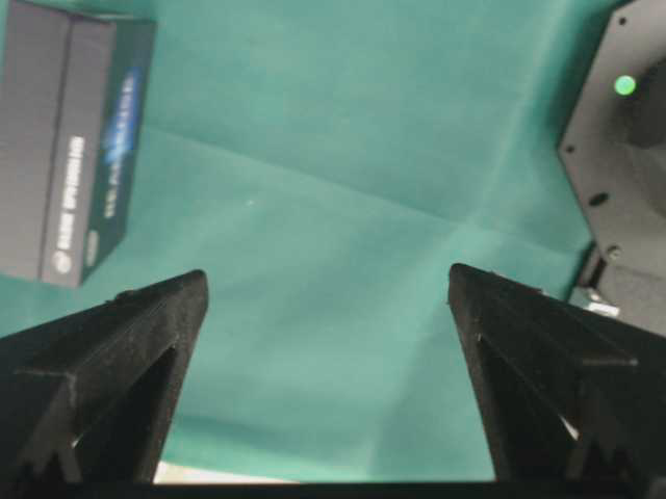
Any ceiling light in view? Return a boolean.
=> false
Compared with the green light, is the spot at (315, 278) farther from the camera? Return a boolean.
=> true
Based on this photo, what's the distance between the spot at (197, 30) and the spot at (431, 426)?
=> approx. 32 cm
